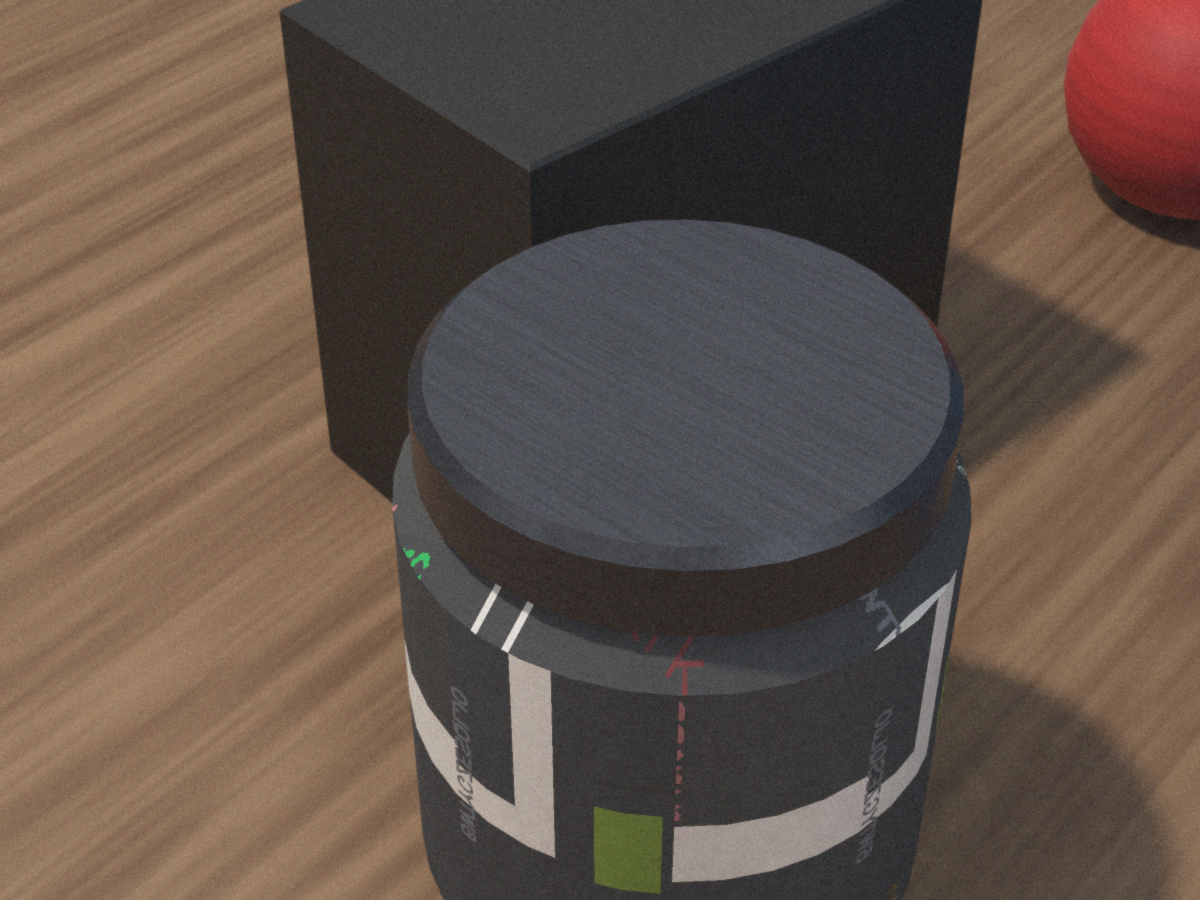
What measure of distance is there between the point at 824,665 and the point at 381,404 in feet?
0.467

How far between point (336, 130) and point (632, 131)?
0.058 meters

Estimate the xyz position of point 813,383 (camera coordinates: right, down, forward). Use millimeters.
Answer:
(28, -9, 252)

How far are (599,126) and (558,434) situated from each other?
7.0 cm

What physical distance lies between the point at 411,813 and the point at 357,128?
0.113 metres

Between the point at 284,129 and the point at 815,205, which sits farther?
the point at 284,129

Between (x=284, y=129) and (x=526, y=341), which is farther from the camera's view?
(x=284, y=129)

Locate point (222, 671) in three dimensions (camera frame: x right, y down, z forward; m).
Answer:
(-0.066, 0.039, 0.343)

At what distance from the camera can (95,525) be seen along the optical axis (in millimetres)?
372

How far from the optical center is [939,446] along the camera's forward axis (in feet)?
0.799

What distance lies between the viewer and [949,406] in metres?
0.249

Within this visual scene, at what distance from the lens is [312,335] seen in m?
0.418

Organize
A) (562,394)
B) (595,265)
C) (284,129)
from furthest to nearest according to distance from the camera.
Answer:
(284,129) → (595,265) → (562,394)

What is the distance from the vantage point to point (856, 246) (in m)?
0.356

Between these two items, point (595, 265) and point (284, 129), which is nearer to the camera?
point (595, 265)

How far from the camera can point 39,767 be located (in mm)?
327

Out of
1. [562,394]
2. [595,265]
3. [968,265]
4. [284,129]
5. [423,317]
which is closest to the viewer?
[562,394]

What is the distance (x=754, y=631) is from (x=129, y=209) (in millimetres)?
263

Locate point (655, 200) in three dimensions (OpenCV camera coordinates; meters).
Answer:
(0.009, -0.040, 0.311)

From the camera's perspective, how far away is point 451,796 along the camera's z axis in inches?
10.85

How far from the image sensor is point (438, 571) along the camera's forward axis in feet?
0.825

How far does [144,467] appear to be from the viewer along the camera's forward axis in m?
0.385

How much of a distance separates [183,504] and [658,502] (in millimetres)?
167
